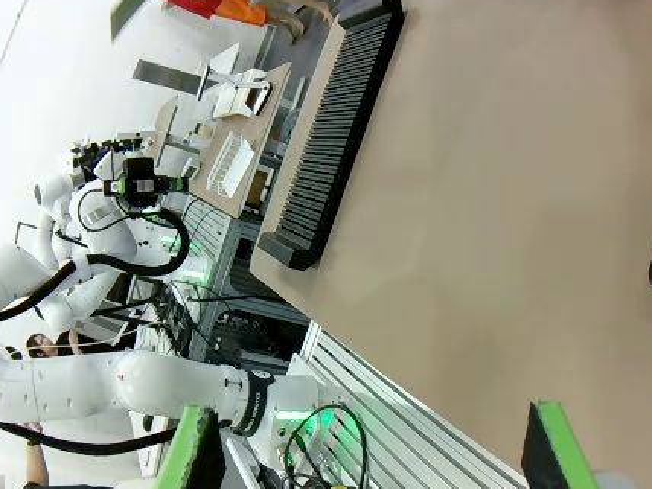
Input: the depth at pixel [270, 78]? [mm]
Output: 2081
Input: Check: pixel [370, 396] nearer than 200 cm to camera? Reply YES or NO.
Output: YES
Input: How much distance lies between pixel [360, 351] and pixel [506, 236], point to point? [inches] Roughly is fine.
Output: 11
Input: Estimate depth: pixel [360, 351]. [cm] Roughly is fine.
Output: 70
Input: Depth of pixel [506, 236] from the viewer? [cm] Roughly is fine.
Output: 52
